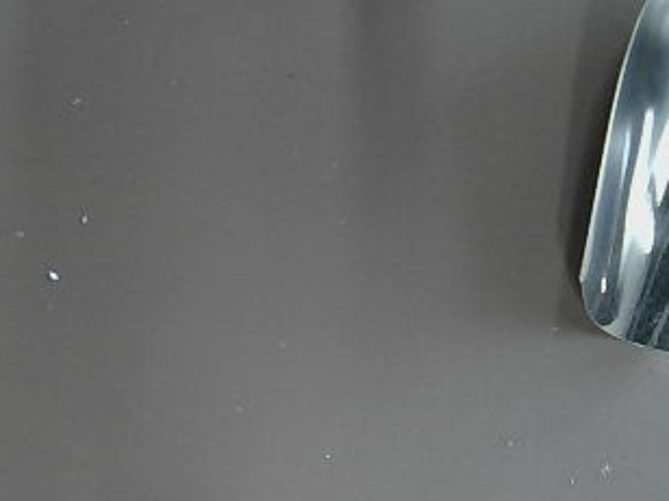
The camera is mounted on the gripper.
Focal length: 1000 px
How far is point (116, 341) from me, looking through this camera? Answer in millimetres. About 356 millimetres.
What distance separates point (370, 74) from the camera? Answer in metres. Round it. About 0.37 metres.
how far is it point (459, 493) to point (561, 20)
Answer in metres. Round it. About 0.17 metres.
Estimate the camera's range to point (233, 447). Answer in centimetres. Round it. About 36 centimetres.
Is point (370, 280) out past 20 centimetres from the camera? Yes.
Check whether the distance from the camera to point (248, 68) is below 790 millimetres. Yes.
